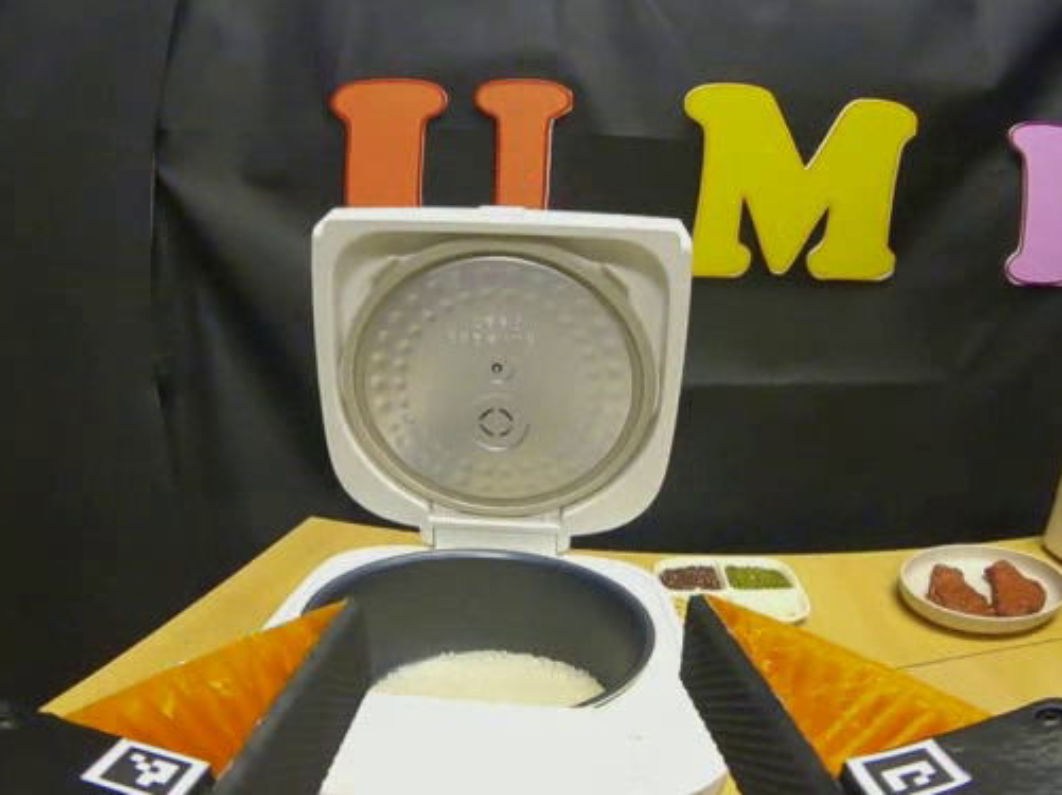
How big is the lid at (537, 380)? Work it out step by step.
True size ≈ 21.3 cm
Edges: (319, 380), (677, 380)
Size in pixels = 677 - 319 = 358 px
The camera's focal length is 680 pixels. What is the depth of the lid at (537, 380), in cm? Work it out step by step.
Distance = focal length * true size / size in pixels = 680 * 21.3 / 358 = 40.5 cm
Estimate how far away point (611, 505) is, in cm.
41.5
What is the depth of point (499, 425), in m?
0.404
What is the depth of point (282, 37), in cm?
79.2
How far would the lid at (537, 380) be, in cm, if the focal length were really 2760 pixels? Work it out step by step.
Distance = focal length * true size / size in pixels = 2760 * 21.3 / 358 = 164.2 cm
